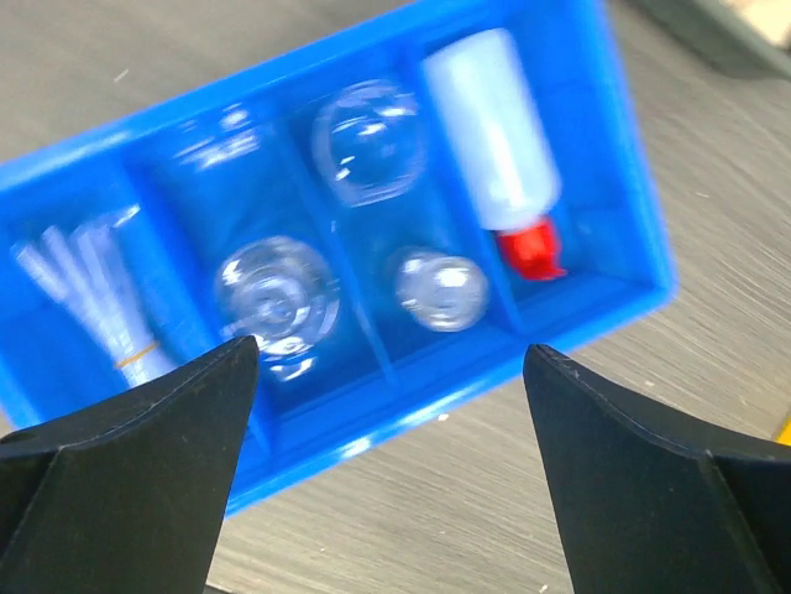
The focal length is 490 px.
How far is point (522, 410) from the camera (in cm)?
37.2
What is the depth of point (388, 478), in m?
0.362
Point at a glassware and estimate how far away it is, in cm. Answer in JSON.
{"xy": [278, 298], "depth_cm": 24.8}
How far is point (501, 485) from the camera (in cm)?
38.1
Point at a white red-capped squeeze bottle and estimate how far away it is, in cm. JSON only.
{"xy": [493, 130], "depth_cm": 27.1}
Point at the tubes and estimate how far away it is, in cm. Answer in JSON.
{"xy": [105, 291], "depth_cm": 27.4}
